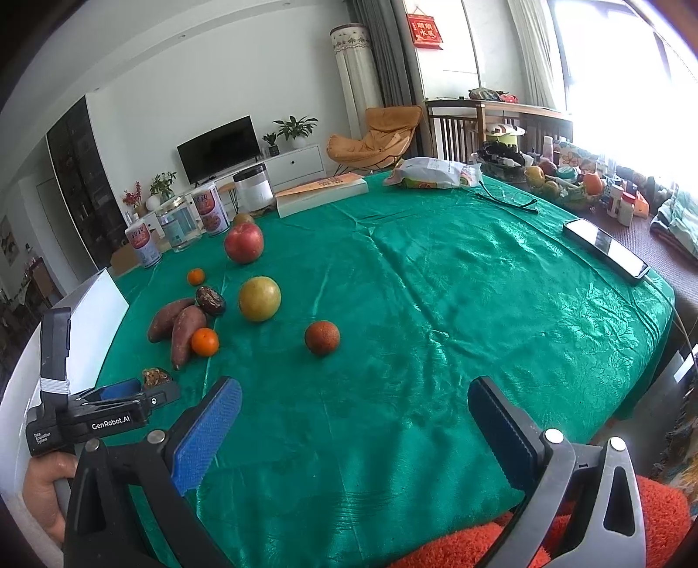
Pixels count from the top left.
1. Would you say the reddish-brown fruit @ (321, 334) is wider than 2 cm? (yes/no)
Yes.
2. how far is the yellow round fruit @ (260, 294) from the sweet potato @ (192, 318) in real life
[centimetres]
The actual distance between the sweet potato @ (192, 318) and the yellow round fruit @ (260, 294) is close to 9.6 cm.
